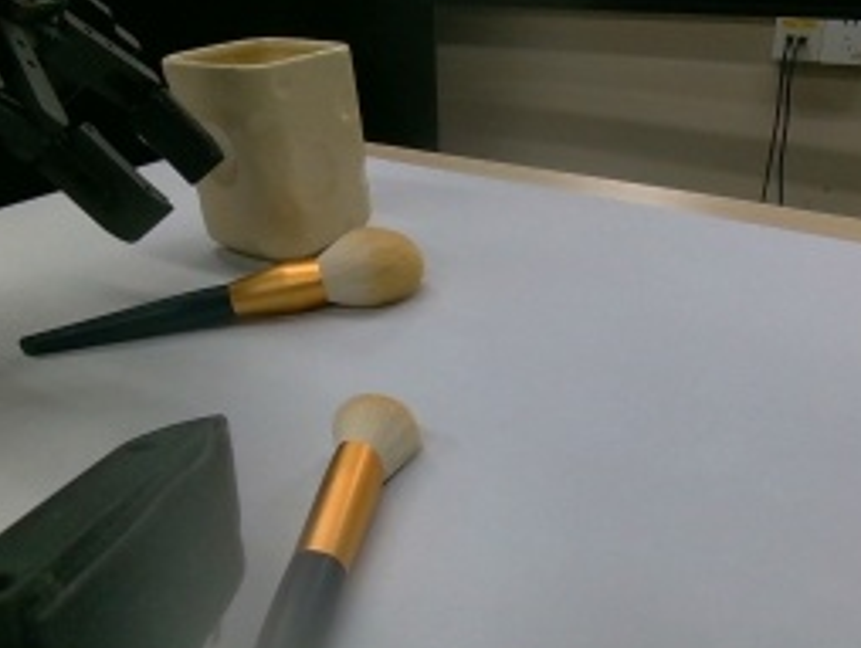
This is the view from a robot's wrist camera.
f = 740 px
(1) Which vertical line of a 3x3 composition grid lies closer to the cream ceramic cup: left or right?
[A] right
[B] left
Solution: B
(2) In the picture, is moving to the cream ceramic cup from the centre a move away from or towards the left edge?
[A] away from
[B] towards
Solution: B
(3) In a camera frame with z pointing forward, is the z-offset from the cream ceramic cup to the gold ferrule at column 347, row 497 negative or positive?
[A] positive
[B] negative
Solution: B
